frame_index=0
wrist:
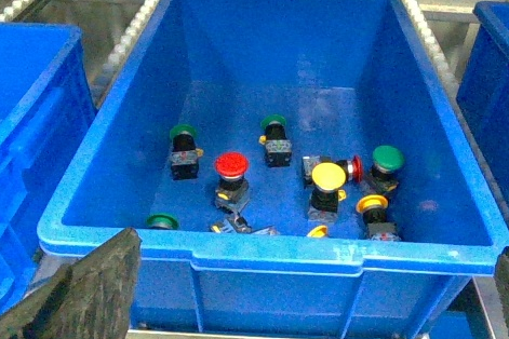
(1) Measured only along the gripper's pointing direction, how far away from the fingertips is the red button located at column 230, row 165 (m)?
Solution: About 0.366m.
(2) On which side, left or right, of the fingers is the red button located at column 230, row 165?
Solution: Hmm, left.
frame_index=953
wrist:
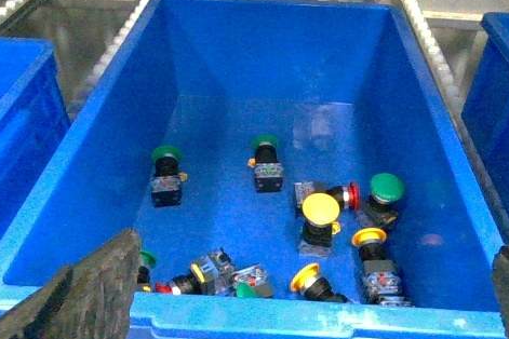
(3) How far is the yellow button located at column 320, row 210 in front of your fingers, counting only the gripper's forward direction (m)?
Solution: Approximately 0.294m.
